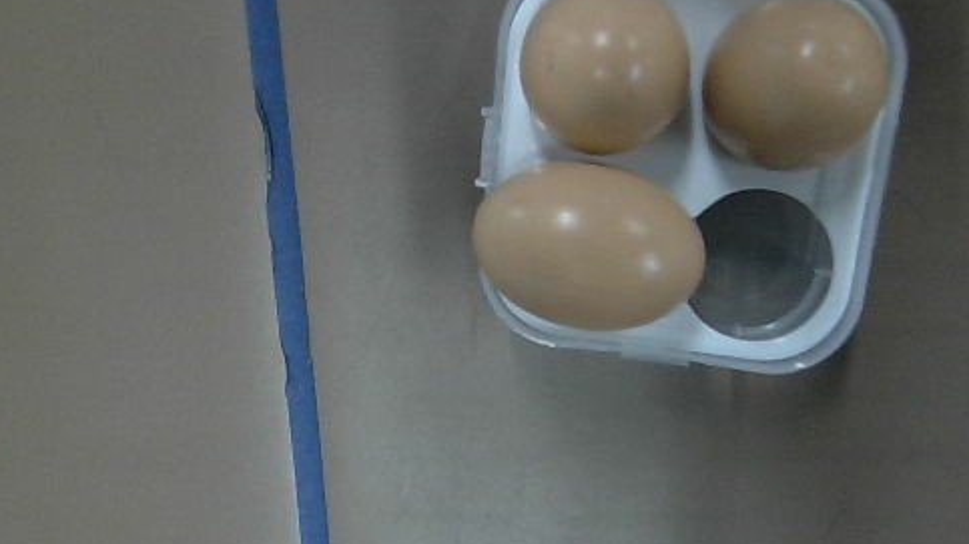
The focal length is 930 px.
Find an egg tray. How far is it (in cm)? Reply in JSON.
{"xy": [789, 235], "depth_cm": 25.8}
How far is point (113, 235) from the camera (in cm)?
29.7
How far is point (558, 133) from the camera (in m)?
0.225
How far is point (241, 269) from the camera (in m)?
0.295
